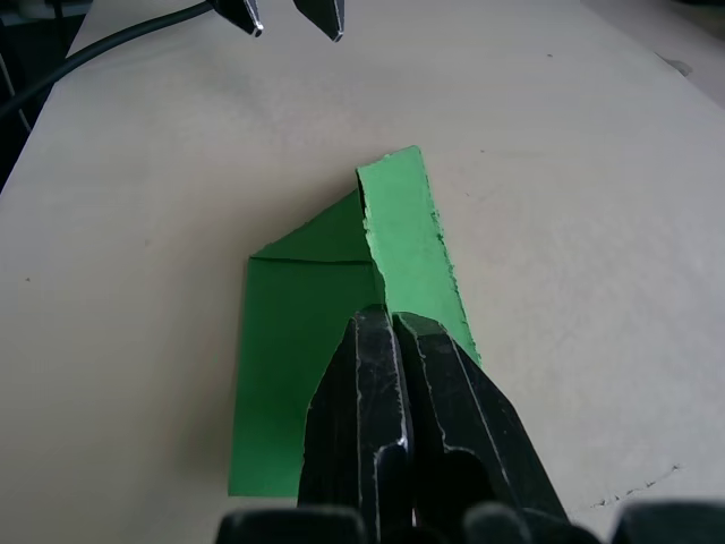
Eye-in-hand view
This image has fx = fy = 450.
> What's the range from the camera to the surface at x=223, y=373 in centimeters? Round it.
around 13 cm
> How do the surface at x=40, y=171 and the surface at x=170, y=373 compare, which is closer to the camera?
the surface at x=170, y=373
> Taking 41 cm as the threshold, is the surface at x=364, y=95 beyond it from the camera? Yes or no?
no
